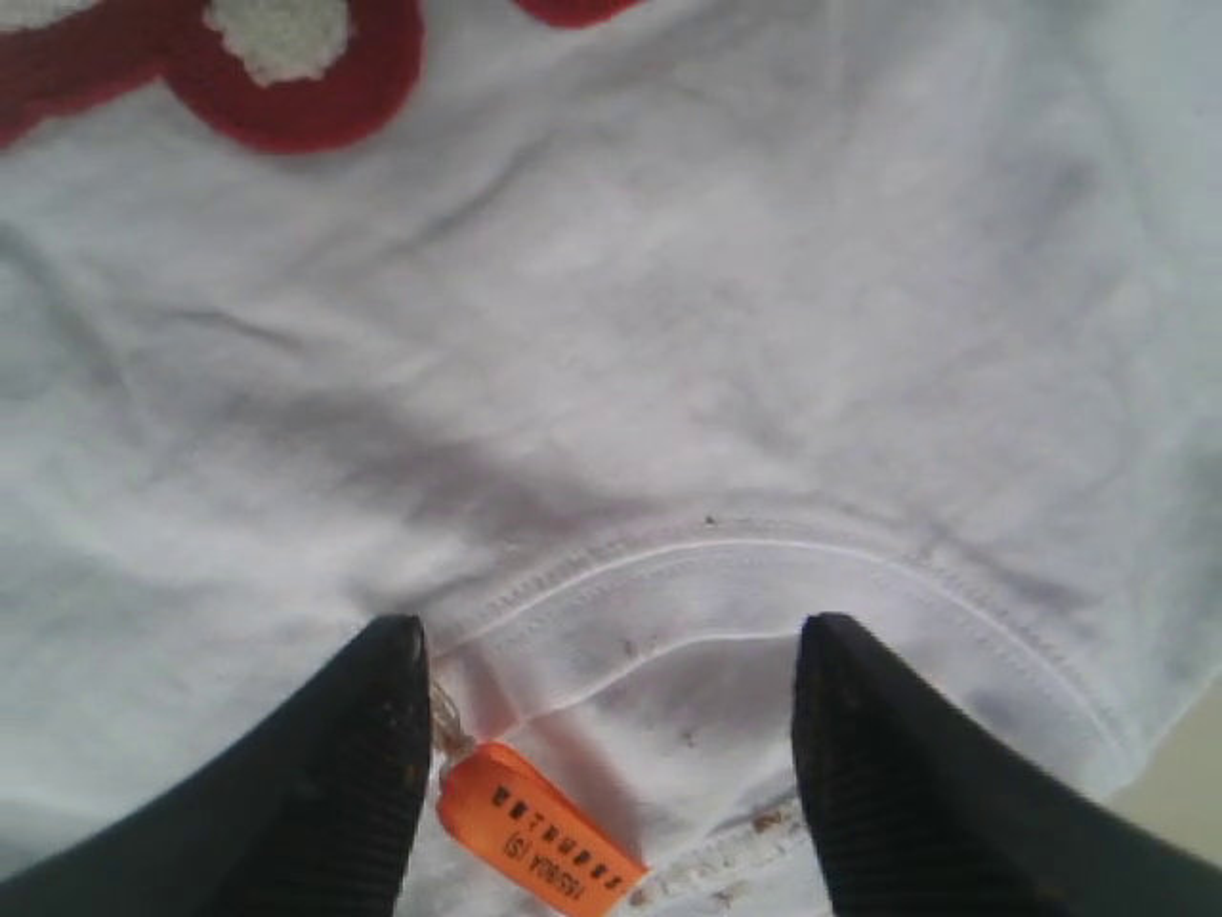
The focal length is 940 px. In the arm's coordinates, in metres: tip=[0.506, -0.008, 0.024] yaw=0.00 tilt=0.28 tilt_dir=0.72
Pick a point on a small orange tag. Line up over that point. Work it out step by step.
Small orange tag: at (529, 835)
Spot straight below the gripper: (568, 585)
Error right in the image ~ -0.009 m
Error up in the image ~ -0.033 m
Image right, in the arm's axes = (cos(yaw), sin(yaw)) = (cos(0.00), sin(0.00)) = (1.000, 0.000)
Image up, in the arm's axes = (-sin(yaw), cos(yaw)) = (0.000, 1.000)
Move = error right * image right + error up * image up = -0.009 * (1.000, 0.000) + (-0.033) * (0.000, 1.000) = (-0.009, -0.033) m
New position = tip + move = (0.506, -0.008) + (-0.009, -0.033) = (0.497, -0.041) m
Length of the move = sqrt((-0.009)**2 + (-0.033)**2) = 0.034 m
Lined up before the move (within 0.02 m)? 0.034 >= 0.02, so no
